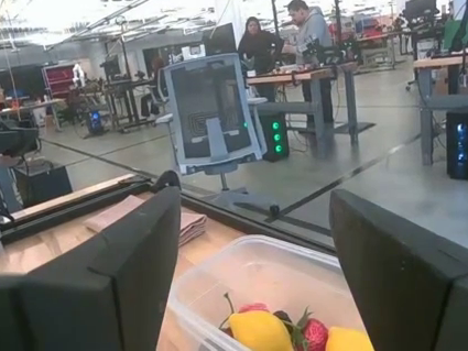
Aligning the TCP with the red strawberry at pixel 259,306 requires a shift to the right.
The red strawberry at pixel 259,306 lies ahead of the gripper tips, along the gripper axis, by 172 millimetres.
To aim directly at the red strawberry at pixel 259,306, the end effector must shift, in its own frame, down.
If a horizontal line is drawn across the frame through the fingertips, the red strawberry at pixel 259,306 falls below it.
